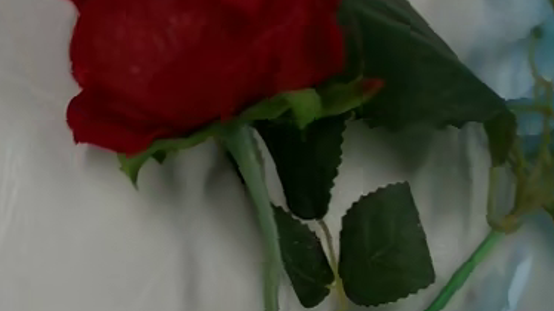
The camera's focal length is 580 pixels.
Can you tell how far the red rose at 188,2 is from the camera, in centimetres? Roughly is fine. 13 cm.
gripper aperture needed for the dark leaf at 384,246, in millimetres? 27 mm.
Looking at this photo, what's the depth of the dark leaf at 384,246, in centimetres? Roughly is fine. 18 cm.
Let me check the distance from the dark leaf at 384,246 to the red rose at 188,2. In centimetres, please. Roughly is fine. 9 cm.
